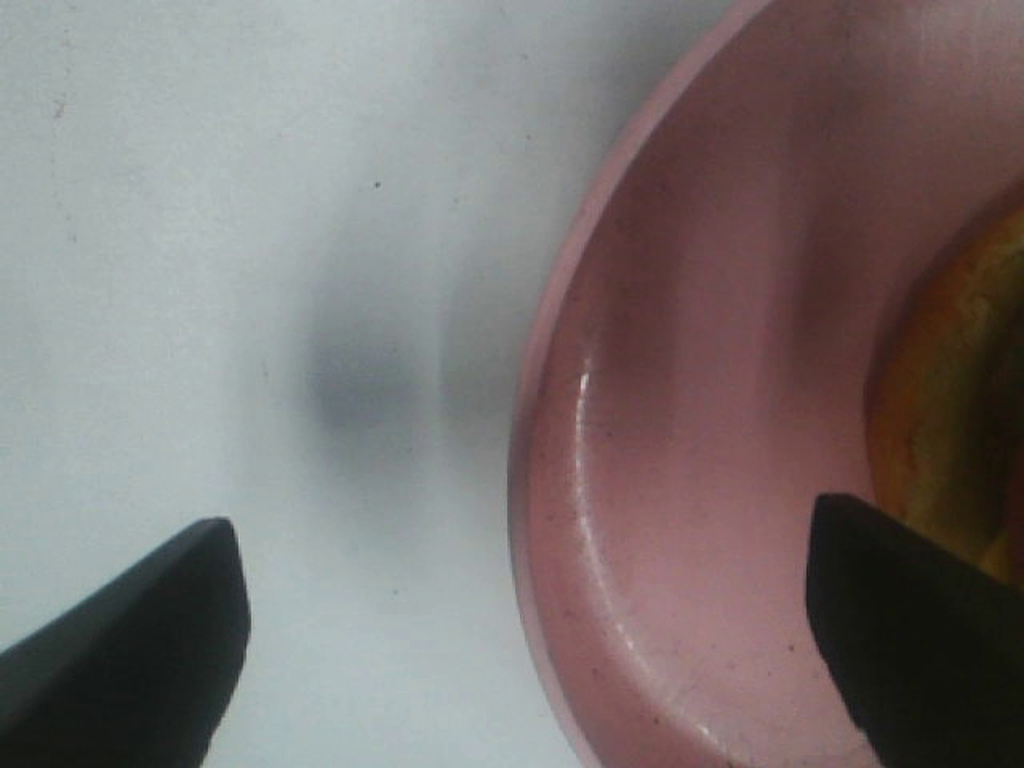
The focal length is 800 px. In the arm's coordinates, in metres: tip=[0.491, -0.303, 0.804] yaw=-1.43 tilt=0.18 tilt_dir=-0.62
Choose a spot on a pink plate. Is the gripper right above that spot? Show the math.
Pink plate: at (704, 402)
Going straight down, the gripper lands at: (487, 474)
Gap right in the picture ≈ 0.040 m
Gap up in the picture ≈ 0.014 m
Picture right, in the arm's axes = (cos(yaw), sin(yaw)) = (cos(-1.43), sin(-1.43)) = (0.140, -0.990)
Picture up, in the arm's axes = (-sin(yaw), cos(yaw)) = (0.990, 0.140)
Move = gap right · picture right + gap up · picture up = 0.040 · (0.140, -0.990) + 0.014 · (0.990, 0.140) = (0.019, -0.038) m
Target = tip + move = (0.491, -0.303) + (0.019, -0.038) = (0.510, -0.341) m
Distance to move = √(0.019² + (-0.038)²) = 0.042 m
Lined up (within 0.02 m)? 0.042 ≥ 0.02, so no
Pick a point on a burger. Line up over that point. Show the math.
Burger: at (960, 402)
Going straight down, the gripper lands at: (487, 474)
Gap right in the picture ≈ 0.085 m
Gap up in the picture ≈ 0.016 m
Picture right, in the arm's axes = (cos(yaw), sin(yaw)) = (cos(-1.43), sin(-1.43)) = (0.140, -0.990)
Picture up, in the arm's axes = (-sin(yaw), cos(yaw)) = (0.990, 0.140)
Move = gap right · picture right + gap up · picture up = 0.085 · (0.140, -0.990) + 0.016 · (0.990, 0.140) = (0.028, -0.082) m
Target = tip + move = (0.491, -0.303) + (0.028, -0.082) = (0.519, -0.385) m
Distance to move = √(0.028² + (-0.082)²) = 0.087 m
Already lined up (within 0.02 m)? 0.087 ≥ 0.02, so no
